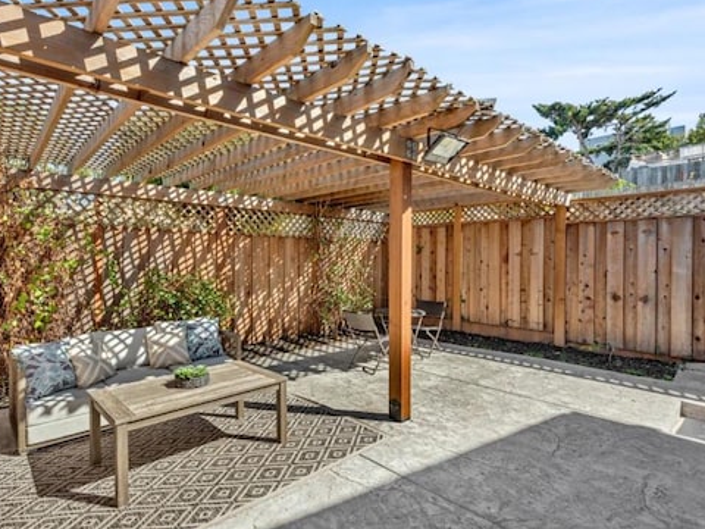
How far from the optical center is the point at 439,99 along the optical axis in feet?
9.00

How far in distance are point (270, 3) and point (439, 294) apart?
20.8ft

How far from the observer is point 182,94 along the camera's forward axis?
6.66ft

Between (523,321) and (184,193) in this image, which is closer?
(184,193)

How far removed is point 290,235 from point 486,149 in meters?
3.65

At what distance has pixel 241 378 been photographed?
296cm

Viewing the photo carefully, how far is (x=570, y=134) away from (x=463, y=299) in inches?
724

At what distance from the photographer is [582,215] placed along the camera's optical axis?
20.3 feet

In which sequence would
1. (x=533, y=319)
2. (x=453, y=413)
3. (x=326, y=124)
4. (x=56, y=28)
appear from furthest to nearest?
(x=533, y=319) > (x=453, y=413) > (x=326, y=124) > (x=56, y=28)

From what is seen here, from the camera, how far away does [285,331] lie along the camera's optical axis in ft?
21.9

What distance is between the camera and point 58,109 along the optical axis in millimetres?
2520

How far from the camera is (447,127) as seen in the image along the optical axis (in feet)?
10.9

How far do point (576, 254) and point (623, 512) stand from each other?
448 cm

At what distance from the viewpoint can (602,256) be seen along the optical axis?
6.03 meters

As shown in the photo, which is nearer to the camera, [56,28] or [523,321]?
[56,28]

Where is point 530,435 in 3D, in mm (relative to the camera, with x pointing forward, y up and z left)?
(3275, -1289, -1319)

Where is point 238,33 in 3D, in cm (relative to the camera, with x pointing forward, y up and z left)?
(197, 113, 56)

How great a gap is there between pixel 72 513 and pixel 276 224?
484 centimetres

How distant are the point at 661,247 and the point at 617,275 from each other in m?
0.57

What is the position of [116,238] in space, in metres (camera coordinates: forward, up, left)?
(4.63, 0.31, 2.81)

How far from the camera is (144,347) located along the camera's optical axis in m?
3.69

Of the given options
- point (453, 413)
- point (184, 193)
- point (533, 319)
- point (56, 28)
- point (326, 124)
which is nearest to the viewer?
point (56, 28)

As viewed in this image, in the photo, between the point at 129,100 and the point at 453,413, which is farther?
the point at 453,413
